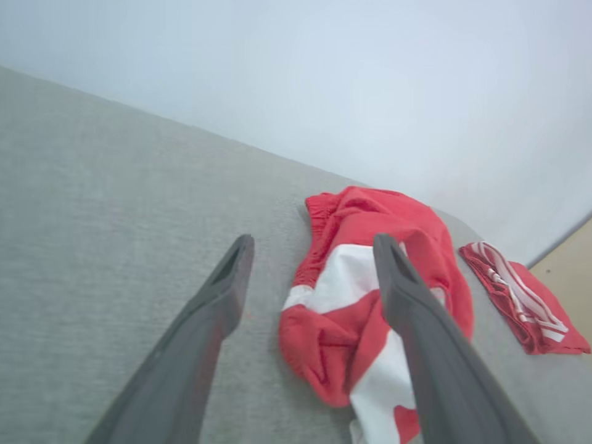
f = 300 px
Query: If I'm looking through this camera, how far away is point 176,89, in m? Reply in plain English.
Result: From the lens, point 176,89 is about 0.506 m away.
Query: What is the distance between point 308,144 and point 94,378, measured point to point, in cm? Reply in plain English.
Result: From point 308,144 to point 94,378 it is 55.0 cm.
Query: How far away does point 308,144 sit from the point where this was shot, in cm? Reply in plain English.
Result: Point 308,144 sits 61.9 cm from the camera.
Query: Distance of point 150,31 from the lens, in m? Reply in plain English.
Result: In this image, the depth of point 150,31 is roughly 0.448 m.
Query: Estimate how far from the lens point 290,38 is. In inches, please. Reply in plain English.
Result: The range from the camera to point 290,38 is 19.3 in.
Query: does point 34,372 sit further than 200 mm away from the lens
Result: no
